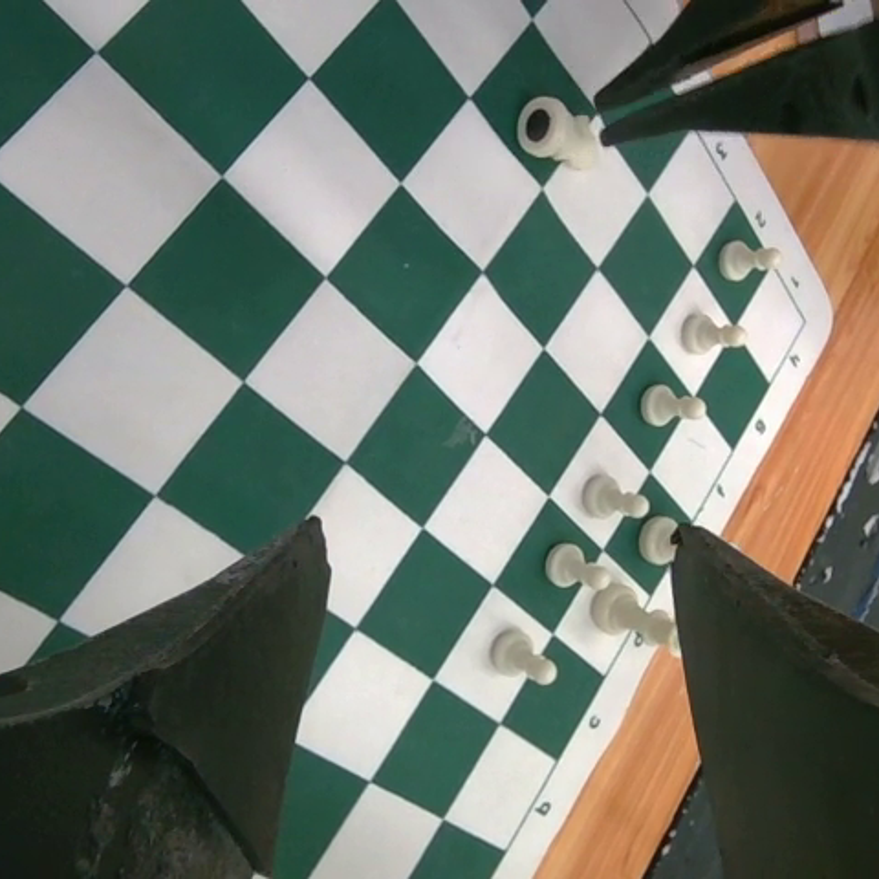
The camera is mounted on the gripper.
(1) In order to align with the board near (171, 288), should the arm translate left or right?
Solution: left
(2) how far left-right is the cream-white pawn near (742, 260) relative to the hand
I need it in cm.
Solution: right: 9.6 cm
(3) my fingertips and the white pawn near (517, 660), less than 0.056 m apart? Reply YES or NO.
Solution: NO
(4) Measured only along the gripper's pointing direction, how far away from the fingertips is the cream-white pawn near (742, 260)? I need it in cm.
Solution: 17.9 cm
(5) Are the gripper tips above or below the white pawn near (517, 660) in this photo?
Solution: above
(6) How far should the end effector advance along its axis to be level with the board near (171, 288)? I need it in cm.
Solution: 7.4 cm
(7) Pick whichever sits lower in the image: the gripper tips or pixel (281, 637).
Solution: pixel (281, 637)
